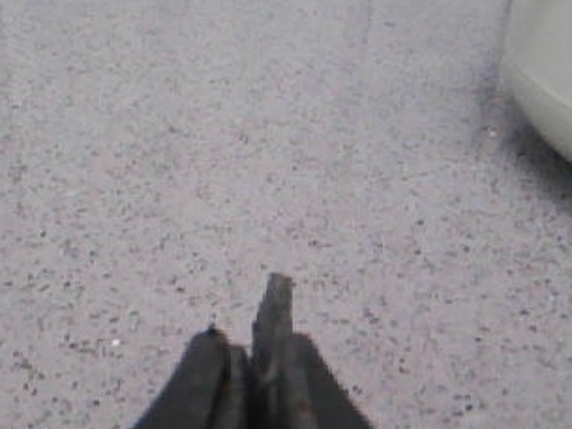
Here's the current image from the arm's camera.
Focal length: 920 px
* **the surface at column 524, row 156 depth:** 36.9 cm
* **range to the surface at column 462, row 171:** 35.3 cm
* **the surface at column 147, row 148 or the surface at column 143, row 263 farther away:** The surface at column 147, row 148
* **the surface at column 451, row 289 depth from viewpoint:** 27.9 cm
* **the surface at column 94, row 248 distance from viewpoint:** 28.5 cm
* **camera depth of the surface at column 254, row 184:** 33.1 cm
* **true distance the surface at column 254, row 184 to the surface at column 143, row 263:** 6.7 cm
